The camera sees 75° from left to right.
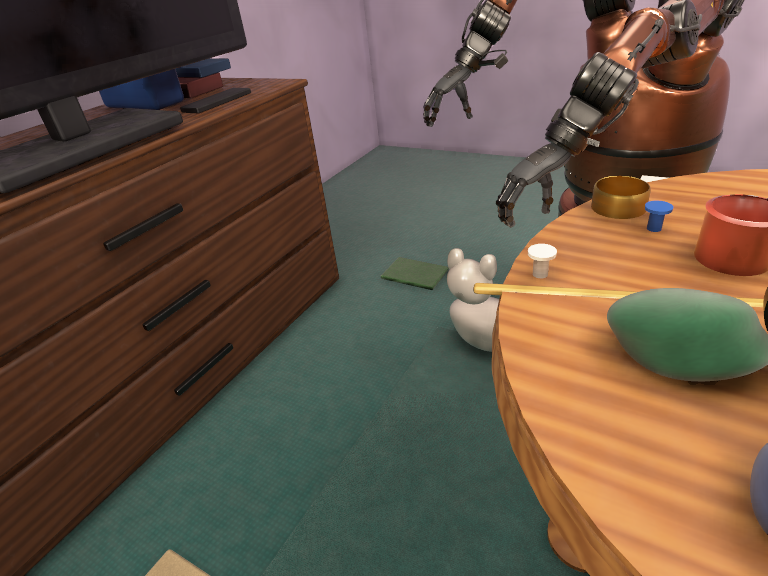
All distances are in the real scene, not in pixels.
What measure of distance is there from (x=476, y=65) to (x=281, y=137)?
32.10 inches

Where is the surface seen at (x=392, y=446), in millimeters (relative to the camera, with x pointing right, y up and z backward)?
(25, -467, -1465)

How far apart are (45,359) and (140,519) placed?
519mm

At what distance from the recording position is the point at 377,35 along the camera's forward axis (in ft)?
10.774

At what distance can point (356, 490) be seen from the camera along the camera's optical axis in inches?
53.47

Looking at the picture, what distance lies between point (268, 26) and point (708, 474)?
272.8 centimetres

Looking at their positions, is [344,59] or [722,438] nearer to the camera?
[722,438]

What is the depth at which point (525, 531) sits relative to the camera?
121.7cm

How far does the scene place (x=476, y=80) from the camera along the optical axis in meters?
3.122

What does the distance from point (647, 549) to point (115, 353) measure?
130.0cm

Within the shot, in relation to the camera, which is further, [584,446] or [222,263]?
[222,263]

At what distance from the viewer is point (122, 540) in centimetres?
131.5

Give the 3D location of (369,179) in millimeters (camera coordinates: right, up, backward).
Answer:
(-93, 698, -3198)

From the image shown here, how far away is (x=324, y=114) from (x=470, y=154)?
1014 millimetres

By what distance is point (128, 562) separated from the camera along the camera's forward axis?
49.75 inches

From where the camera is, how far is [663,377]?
60.6 cm

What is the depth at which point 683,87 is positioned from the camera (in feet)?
3.866

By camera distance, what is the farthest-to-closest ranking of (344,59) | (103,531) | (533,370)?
(344,59) → (103,531) → (533,370)

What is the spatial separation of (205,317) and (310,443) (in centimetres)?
51.6

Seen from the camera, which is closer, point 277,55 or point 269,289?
point 269,289

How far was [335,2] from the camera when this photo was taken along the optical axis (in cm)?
297.2

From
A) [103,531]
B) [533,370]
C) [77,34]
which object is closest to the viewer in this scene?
[533,370]

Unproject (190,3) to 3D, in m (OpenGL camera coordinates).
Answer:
(-0.552, 0.812, -1.418)
